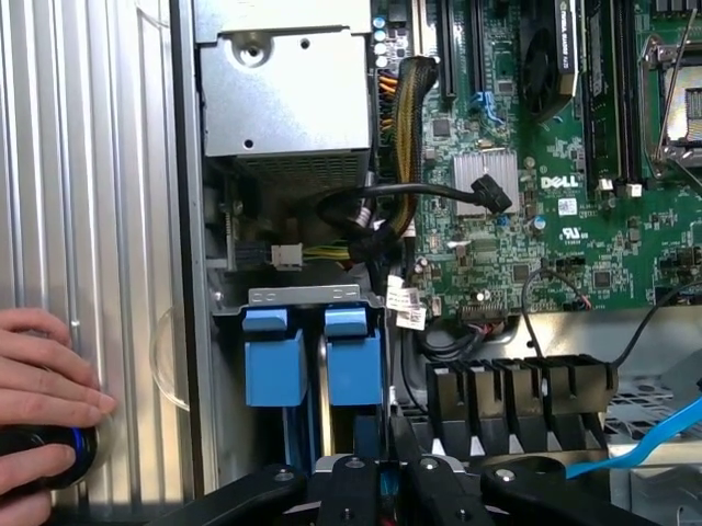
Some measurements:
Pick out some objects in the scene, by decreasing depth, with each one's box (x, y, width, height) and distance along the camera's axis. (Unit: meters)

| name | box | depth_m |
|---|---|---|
| green motherboard | [415, 0, 287, 317] | 0.304 |
| silver heat sink | [453, 149, 67, 67] | 0.296 |
| blue cable | [471, 91, 34, 34] | 0.291 |
| black cooling fan | [520, 0, 59, 122] | 0.247 |
| black cable connector | [471, 174, 41, 40] | 0.241 |
| black cable connector | [234, 241, 38, 29] | 0.184 |
| blue cable | [566, 398, 136, 81] | 0.182 |

